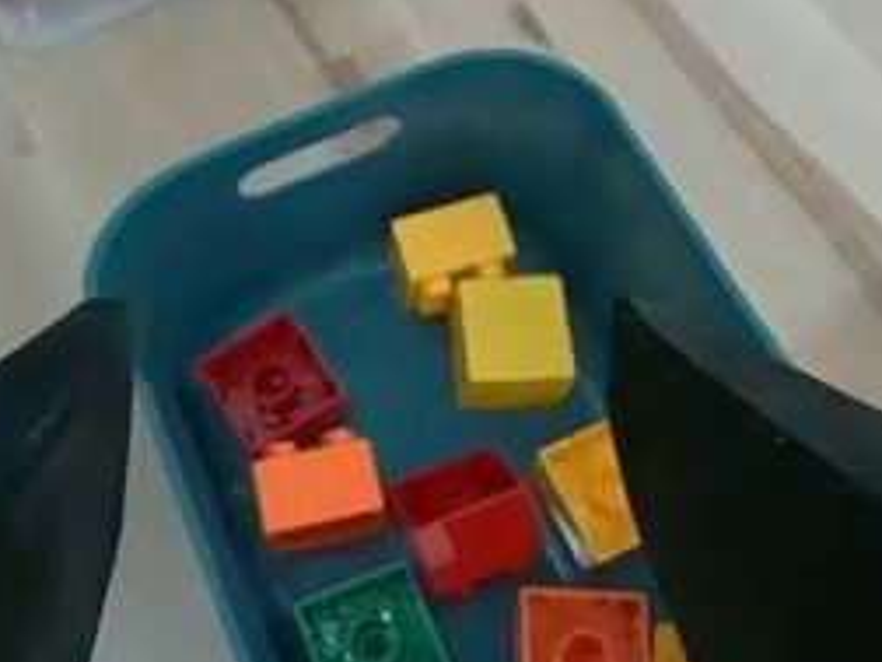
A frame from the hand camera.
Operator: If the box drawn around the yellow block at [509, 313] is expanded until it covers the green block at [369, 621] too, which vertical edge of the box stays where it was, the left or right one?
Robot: right
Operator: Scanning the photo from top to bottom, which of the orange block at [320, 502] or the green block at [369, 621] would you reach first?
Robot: the orange block
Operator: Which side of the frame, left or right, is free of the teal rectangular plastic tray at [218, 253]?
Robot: right
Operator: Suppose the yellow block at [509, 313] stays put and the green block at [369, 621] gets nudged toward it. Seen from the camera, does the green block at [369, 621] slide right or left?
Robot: right
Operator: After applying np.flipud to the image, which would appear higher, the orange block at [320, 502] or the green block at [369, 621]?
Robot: the green block
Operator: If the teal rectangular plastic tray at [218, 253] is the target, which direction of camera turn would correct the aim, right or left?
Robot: left
